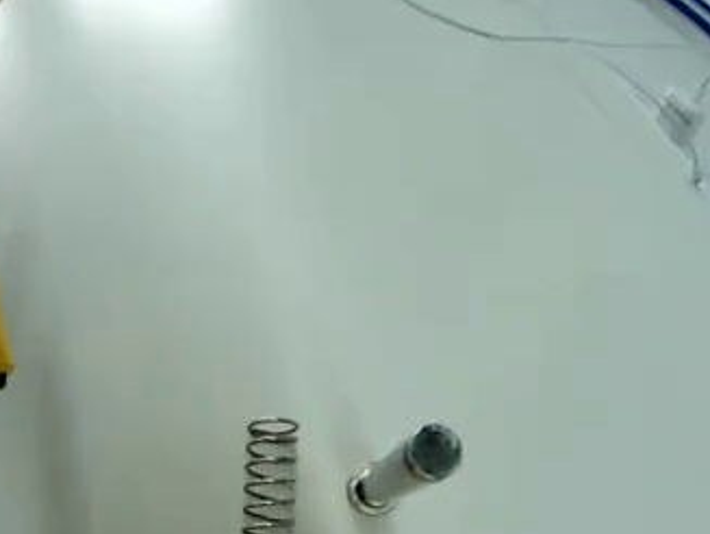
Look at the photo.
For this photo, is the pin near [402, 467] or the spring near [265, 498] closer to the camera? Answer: the pin
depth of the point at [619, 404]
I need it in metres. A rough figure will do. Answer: 0.16 m
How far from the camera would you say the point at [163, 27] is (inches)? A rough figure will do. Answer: 11 in
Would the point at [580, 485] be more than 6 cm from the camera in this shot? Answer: yes
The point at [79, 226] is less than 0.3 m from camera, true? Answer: yes
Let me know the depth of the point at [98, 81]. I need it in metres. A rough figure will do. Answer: 0.23 m
